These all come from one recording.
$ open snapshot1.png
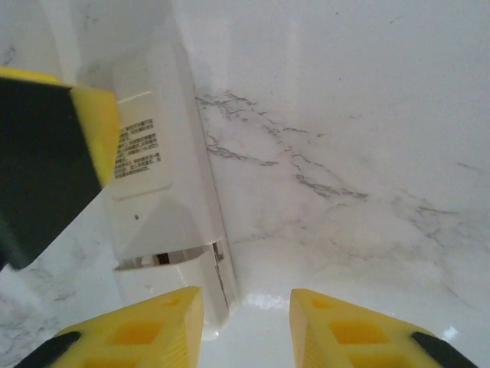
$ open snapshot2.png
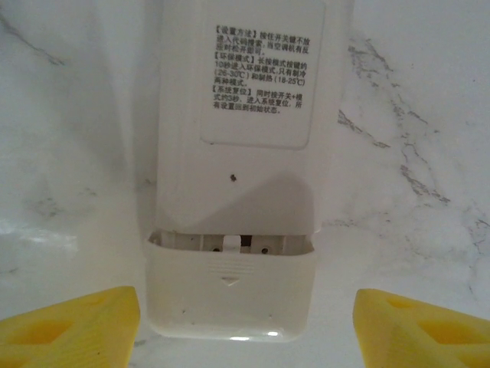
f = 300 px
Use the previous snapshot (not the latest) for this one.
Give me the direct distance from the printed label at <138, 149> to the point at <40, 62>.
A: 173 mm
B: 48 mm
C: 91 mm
C
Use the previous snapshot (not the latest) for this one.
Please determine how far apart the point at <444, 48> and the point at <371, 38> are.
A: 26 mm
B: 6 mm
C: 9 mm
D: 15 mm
A
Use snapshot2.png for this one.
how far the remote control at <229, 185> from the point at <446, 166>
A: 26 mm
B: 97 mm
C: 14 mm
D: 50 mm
B
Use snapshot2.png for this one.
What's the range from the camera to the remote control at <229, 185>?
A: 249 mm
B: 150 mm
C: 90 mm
C
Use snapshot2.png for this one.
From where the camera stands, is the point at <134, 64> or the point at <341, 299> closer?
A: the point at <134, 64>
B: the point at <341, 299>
A
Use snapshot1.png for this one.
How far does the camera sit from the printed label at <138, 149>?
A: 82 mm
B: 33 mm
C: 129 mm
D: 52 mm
C
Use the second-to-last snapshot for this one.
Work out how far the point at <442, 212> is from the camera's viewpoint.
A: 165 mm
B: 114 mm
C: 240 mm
B
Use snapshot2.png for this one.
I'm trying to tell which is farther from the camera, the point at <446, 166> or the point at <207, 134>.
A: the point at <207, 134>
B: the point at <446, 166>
B
